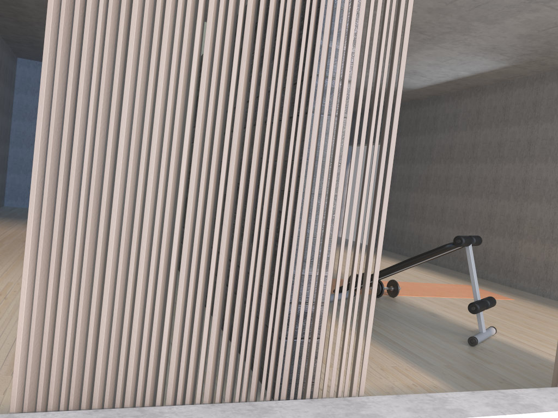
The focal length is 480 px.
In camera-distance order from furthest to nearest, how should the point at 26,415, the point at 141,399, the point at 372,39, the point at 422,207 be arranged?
the point at 422,207
the point at 372,39
the point at 141,399
the point at 26,415

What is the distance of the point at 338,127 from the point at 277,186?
290 mm

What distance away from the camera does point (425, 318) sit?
4.04 m

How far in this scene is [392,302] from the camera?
4.50 metres

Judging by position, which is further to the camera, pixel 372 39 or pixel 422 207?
pixel 422 207

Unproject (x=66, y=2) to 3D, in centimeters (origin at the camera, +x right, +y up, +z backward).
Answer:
(-56, 55, -127)

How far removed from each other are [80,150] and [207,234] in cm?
42

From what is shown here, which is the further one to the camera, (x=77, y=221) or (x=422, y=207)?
(x=422, y=207)

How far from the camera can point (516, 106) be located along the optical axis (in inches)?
254

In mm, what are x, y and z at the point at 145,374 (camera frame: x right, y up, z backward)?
(-399, -493, -1440)

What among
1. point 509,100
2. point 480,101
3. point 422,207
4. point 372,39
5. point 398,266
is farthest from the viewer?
point 422,207

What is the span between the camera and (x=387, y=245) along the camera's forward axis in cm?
902

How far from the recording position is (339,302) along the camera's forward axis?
4232 millimetres

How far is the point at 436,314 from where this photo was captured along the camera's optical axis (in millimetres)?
4223

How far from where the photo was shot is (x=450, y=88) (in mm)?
7451

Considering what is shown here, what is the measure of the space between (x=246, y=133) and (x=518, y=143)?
5.92 metres

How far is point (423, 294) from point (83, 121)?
14.5ft

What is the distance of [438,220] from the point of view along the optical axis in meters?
7.73

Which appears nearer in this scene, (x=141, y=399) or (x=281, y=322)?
(x=141, y=399)

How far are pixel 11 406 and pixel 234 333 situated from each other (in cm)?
64

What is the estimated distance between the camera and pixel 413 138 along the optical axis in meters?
8.56

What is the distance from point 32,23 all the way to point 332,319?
6.71 m

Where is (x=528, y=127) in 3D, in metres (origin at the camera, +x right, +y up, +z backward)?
(3.22, 1.06, -6.25)
